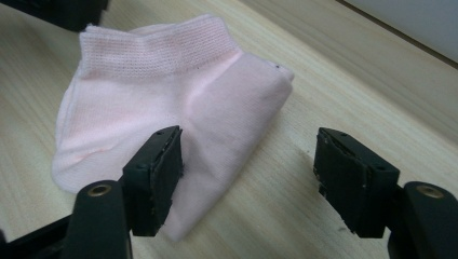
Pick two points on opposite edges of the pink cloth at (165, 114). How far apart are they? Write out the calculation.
True span: about 7.6 cm
Opposite edges: (76, 73), (248, 153)
Apparent span = sqrt((248 - 76)^2 + (153 - 73)^2) = 190 px
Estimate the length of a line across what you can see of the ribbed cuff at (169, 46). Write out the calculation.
True span: about 6.3 cm
Opposite edges: (82, 55), (233, 41)
Apparent span = sqrt((233 - 82)^2 + (55 - 41)^2) = 152 px
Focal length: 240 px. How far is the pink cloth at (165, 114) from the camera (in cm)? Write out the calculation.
Distance from the camera = focal length * true span / apparent span = 240 * 7.6 / 190 = 9.6 cm
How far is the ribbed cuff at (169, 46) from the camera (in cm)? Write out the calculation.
Distance from the camera = focal length * true span / apparent span = 240 * 6.3 / 152 = 9.9 cm
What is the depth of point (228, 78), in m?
0.094
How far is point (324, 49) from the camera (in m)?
0.136
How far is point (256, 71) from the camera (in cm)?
8.8
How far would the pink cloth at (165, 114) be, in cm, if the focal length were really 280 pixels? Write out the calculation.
Distance from the camera = focal length * true span / apparent span = 280 * 7.6 / 190 = 11.2 cm
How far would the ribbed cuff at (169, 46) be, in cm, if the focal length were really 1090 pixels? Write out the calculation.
Distance from the camera = focal length * true span / apparent span = 1090 * 6.3 / 152 = 45.2 cm
